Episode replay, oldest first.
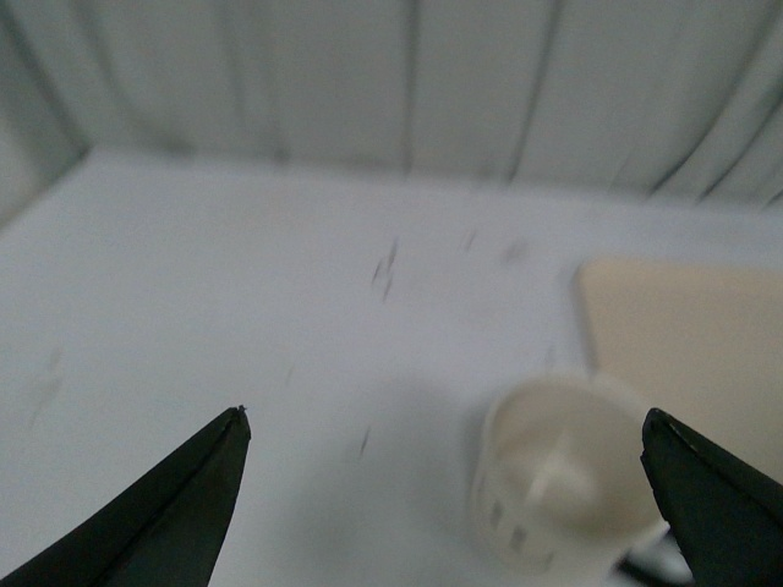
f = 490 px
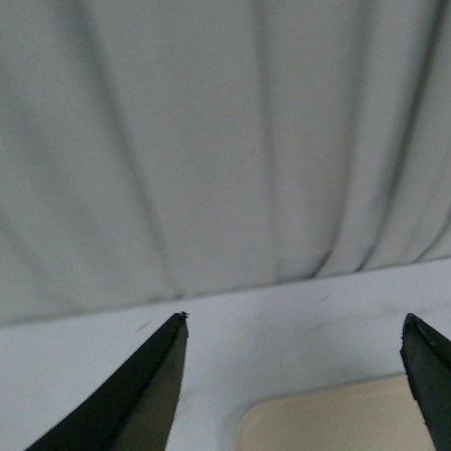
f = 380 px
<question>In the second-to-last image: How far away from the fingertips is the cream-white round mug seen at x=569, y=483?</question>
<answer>10 inches</answer>
